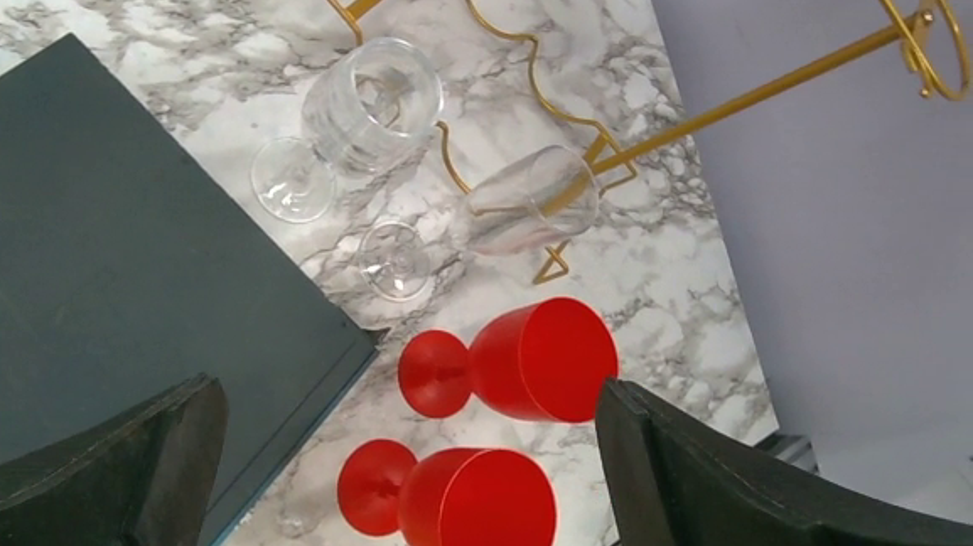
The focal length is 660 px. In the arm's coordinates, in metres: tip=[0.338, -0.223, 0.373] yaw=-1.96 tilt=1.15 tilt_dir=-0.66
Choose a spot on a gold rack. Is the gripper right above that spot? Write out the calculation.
Gold rack: pixel (908, 29)
Spot straight below the gripper: (154, 429)
Gap right in the image ≈ 0.310 m
Gap up in the image ≈ 0.211 m
Image right, in the arm's axes = (cos(yaw), sin(yaw)) = (cos(-1.96), sin(-1.96)) = (-0.379, -0.925)
Image up, in the arm's axes = (-sin(yaw), cos(yaw)) = (0.925, -0.379)
Move = gap right × image right + gap up × image up = 0.310 × (-0.379, -0.925) + 0.211 × (0.925, -0.379) = (0.078, -0.367) m
Target = tip + move = (0.338, -0.223) + (0.078, -0.367) = (0.416, -0.590) m
Distance to move = √(0.078² + (-0.367)²) = 0.375 m
Lined up (within 0.02 m)? 0.375 ≥ 0.02, so no
